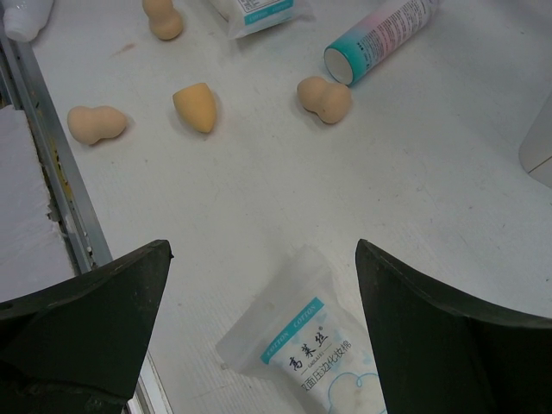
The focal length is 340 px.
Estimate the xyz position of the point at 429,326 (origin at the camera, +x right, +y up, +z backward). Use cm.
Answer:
(3.7, -2.7, -8.0)

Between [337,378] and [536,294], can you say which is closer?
[337,378]

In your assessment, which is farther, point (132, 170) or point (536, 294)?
point (132, 170)

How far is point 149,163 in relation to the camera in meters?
0.353

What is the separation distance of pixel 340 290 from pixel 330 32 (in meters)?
0.287

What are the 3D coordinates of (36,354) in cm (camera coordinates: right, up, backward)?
(-4.9, -2.9, -6.8)

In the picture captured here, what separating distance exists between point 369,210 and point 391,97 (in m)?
0.126

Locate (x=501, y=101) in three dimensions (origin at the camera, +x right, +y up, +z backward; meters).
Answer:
(0.225, 0.111, -0.334)

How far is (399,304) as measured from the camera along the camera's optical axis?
0.324 ft

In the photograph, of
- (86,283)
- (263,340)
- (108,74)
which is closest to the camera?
(86,283)

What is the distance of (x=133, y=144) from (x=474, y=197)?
0.346 m

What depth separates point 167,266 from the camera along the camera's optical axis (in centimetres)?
15.0

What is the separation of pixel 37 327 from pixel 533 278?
0.340 meters

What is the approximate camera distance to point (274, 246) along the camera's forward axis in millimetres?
311

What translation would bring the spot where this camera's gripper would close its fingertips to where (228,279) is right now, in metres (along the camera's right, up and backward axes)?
(-0.037, -0.045, -0.157)

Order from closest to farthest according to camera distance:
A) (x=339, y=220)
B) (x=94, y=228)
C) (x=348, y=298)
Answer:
1. (x=348, y=298)
2. (x=339, y=220)
3. (x=94, y=228)

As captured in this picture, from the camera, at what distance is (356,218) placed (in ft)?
1.022

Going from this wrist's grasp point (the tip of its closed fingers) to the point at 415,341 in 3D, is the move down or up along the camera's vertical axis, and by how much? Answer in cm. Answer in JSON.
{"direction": "down", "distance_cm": 1.8}

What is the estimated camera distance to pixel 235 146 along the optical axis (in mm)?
349

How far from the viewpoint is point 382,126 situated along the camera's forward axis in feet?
1.111

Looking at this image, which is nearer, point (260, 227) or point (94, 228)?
point (260, 227)

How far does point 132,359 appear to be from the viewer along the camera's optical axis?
11.3 cm

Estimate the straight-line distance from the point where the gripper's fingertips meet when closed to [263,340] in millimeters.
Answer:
135

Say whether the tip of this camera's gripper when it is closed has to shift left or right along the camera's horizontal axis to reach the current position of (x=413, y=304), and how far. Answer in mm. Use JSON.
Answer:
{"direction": "right", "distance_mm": 43}

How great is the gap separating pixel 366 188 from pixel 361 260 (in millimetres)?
189

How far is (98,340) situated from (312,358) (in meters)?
0.176

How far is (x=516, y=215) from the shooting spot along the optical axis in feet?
0.976
